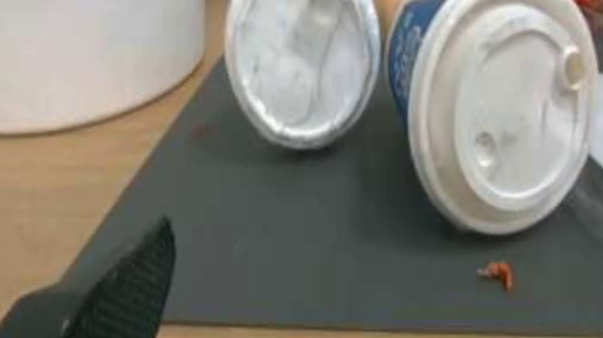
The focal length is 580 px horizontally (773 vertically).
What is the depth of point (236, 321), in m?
0.238
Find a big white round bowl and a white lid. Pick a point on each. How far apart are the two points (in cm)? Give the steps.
Big white round bowl: pixel (51, 12), depth ~ 34.6 cm
White lid: pixel (300, 42), depth ~ 31.0 cm
Gap across the image ~ 15.5 cm
Depth gap = 34.6 - 31.0 = 3.6 cm
Distance = sqrt(gap across the image**2 + depth gap**2) = sqrt(15.5**2 + 3.6**2) = 15.9 cm
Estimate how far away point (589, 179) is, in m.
0.284
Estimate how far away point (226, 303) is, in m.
0.247
